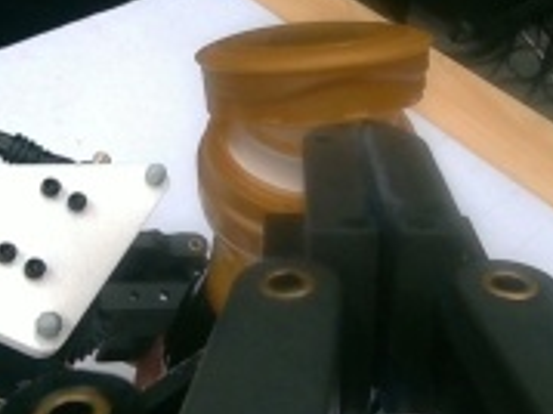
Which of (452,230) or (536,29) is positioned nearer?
(452,230)

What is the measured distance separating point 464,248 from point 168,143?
15.04 inches

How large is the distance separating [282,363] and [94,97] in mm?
438

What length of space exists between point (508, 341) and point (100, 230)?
0.112m

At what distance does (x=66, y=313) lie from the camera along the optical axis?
143 mm

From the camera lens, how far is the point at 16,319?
13.7 cm

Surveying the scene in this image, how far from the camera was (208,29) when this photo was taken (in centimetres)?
53.6

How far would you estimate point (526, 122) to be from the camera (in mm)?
505

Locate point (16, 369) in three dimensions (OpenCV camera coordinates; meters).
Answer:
(-0.061, 0.038, 0.163)

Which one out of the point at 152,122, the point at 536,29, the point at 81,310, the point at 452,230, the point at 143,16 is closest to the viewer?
the point at 452,230

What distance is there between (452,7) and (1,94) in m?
1.333

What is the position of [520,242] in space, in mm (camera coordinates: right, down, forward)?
(148, 21, 402)

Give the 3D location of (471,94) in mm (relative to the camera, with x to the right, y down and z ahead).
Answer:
(156, -90, 523)

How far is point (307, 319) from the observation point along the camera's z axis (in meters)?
0.067

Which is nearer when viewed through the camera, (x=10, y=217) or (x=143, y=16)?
(x=10, y=217)

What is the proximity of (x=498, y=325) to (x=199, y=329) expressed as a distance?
0.110 m

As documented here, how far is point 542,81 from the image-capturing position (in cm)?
163.9

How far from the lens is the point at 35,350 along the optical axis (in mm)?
138

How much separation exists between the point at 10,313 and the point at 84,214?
2.8 centimetres

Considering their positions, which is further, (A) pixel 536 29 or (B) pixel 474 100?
(A) pixel 536 29

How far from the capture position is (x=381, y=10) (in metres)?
1.573

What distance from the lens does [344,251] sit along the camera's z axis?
0.257ft

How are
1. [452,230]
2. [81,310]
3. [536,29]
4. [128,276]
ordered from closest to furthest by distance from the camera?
[452,230] < [81,310] < [128,276] < [536,29]
